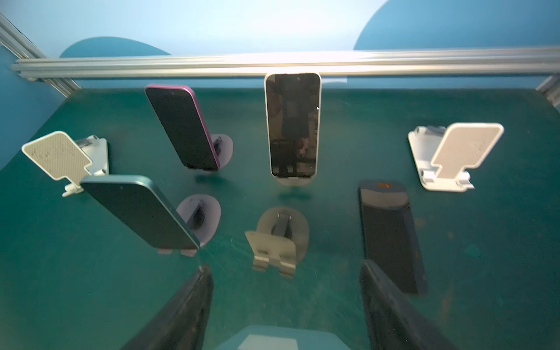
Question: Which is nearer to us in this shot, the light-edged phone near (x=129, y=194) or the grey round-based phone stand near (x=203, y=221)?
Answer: the light-edged phone

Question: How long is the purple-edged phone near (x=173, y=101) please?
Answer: approx. 14.4 centimeters

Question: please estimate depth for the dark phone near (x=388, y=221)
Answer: approx. 29.5 centimeters

